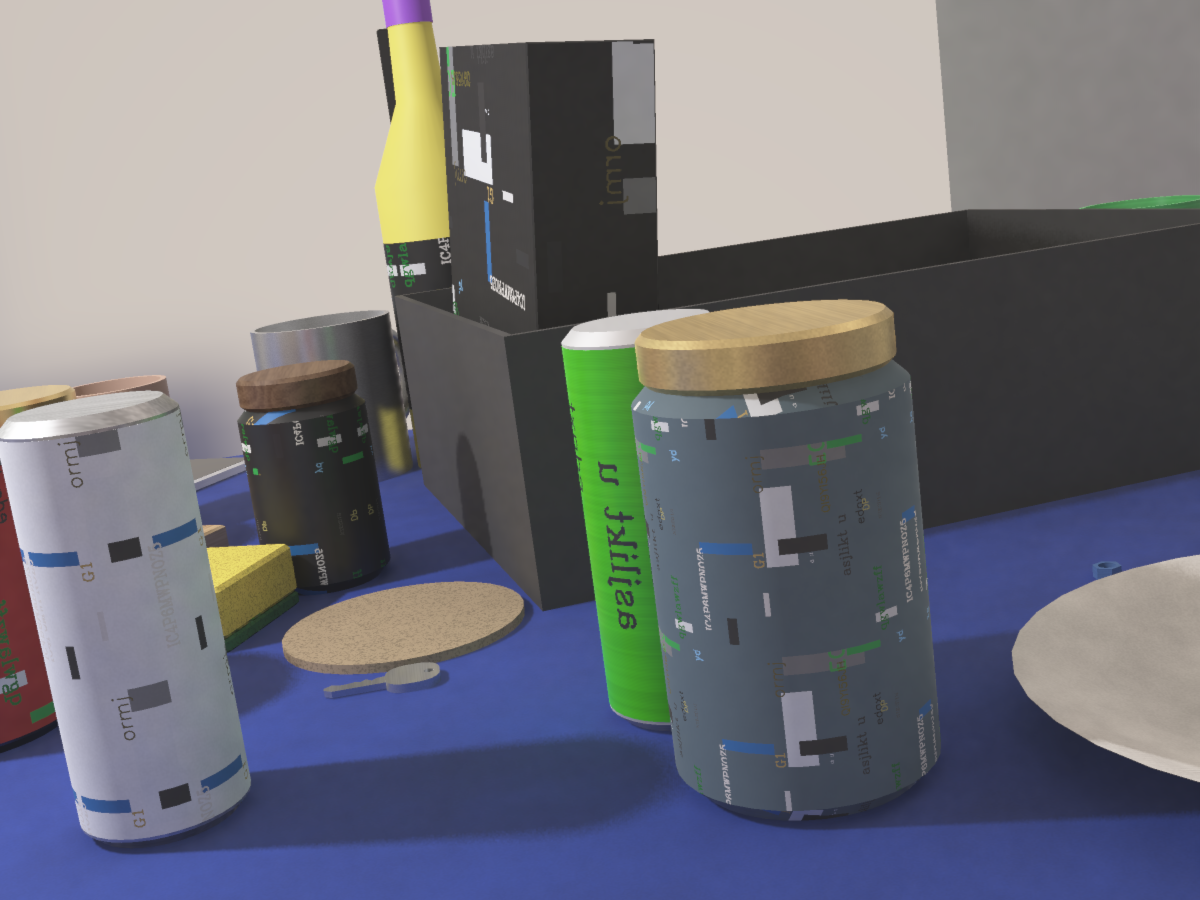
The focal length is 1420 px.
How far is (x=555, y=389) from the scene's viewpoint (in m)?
0.597

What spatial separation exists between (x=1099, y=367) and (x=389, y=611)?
351 millimetres

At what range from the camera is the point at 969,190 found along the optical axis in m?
5.673

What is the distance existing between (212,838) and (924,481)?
364mm

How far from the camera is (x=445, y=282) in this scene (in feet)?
2.954

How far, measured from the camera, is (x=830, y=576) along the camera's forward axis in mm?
376

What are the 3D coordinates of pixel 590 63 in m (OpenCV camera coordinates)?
(-0.004, -0.174, 0.638)

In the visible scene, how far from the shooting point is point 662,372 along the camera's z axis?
384 millimetres

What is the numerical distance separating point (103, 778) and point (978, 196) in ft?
18.228

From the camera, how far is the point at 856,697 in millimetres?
384

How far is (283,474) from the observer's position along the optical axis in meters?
0.664

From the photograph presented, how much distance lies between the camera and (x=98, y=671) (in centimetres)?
41.8

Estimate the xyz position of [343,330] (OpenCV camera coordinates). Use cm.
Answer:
(-16.2, -7.5, 89.6)

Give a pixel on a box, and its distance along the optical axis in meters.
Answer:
(551, 181), 0.646 meters

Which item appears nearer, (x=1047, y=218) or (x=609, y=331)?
(x=609, y=331)

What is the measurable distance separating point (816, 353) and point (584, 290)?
1.007 feet

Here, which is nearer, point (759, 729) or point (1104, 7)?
point (759, 729)

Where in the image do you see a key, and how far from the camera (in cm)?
[393, 681], 53.9 cm
